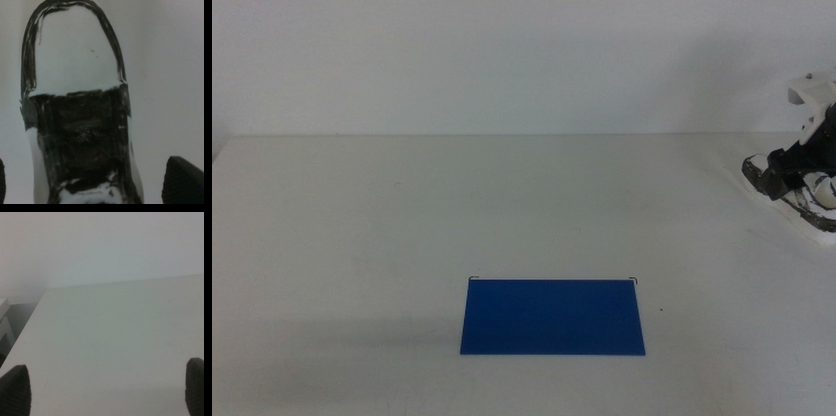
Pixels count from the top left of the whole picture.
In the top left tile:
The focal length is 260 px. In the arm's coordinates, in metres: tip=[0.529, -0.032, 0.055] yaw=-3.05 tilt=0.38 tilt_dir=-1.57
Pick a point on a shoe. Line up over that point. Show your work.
Shoe: at (80, 110)
Where the gripper would land: (86, 174)
Error right in the image ≈ -0.004 m
Error up in the image ≈ 0.029 m
Image right, in the arm's axes = (cos(yaw), sin(yaw)) = (cos(-3.05), sin(-3.05)) = (-0.996, -0.091)
Image up, in the arm's axes = (-sin(yaw), cos(yaw)) = (0.091, -0.996)
Move = error right × image right + error up × image up = -0.004 × (-0.996, -0.091) + 0.029 × (0.091, -0.996) = (0.007, -0.029) m
New position = tip + move = (0.529, -0.032) + (0.007, -0.029) = (0.536, -0.061) m
Distance to move = √(0.007² + (-0.029)²) = 0.030 m
Lined up before moving (within 0.02 m)? 0.030 ≥ 0.02, so no
